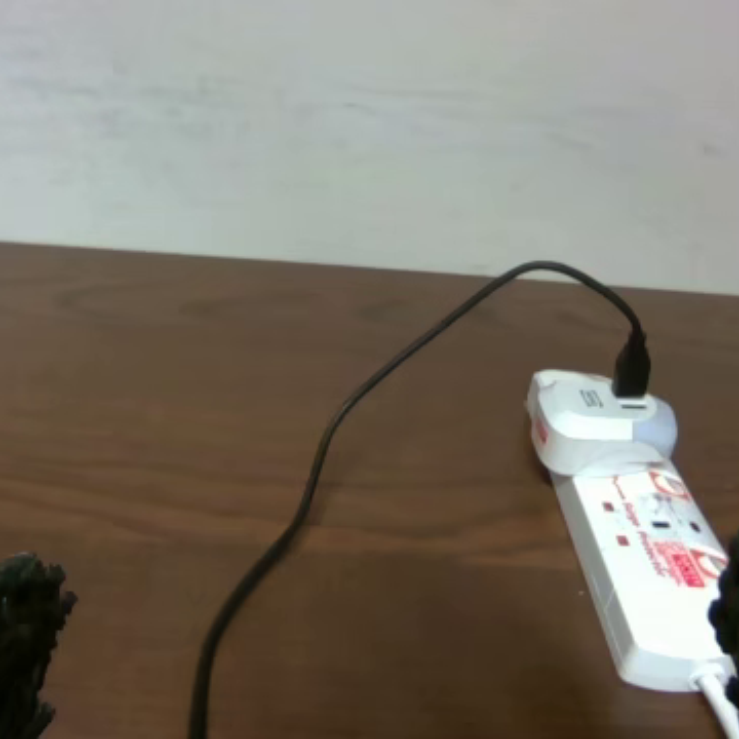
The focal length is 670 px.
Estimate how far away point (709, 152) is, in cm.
56.4
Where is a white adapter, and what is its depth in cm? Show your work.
Pixel: (651, 555)
Edge pixels: (583, 373), (698, 687)
Span in pixels = sqrt((698 - 583)^2 + (687 - 373)^2) = 334 px
Actual span: about 15.6 cm
Distance = focal length * actual span / span in pixels = 670 * 15.6 / 334 = 31.3 cm
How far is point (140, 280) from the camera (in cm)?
56.0
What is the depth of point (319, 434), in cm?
39.6
